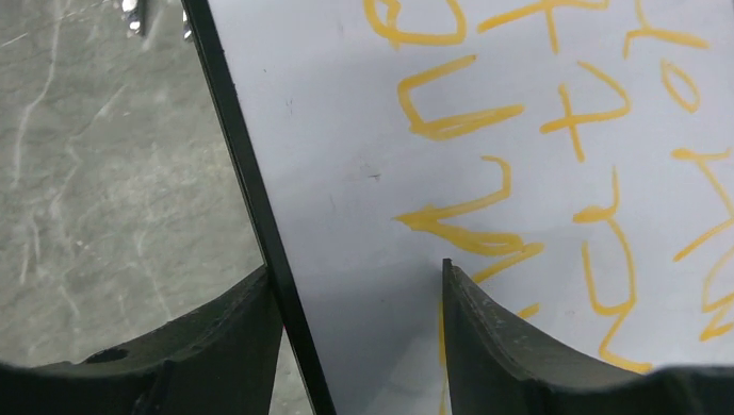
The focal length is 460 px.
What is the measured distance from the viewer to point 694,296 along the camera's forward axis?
0.720ft

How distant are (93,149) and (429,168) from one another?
205mm

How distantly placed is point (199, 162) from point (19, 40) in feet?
0.36

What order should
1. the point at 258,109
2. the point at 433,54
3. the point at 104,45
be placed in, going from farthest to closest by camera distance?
the point at 104,45 > the point at 433,54 > the point at 258,109

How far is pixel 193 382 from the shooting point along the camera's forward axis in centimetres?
7.7

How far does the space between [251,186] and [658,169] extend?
0.19m

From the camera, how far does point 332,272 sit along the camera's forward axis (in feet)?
0.47

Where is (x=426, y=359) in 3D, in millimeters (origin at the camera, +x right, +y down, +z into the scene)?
(20, 52, 155)

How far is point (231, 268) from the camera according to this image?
281mm

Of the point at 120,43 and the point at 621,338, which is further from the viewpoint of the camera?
the point at 120,43

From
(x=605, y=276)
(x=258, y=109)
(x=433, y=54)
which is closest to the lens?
(x=258, y=109)

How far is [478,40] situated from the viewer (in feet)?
0.55

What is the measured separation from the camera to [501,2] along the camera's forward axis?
0.17 meters

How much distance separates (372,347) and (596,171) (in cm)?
12.0

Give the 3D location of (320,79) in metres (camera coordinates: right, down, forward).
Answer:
(-0.014, -0.040, 0.144)

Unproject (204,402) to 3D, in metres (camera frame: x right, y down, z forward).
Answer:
(-0.029, 0.035, 0.081)

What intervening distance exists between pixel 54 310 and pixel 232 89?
219mm

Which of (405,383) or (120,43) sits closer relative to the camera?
(405,383)

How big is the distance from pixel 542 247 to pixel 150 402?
151mm

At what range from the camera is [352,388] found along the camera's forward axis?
14.4 centimetres

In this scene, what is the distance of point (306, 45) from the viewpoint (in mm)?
143

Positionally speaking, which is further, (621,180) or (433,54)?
(621,180)

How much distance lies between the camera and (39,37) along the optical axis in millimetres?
252
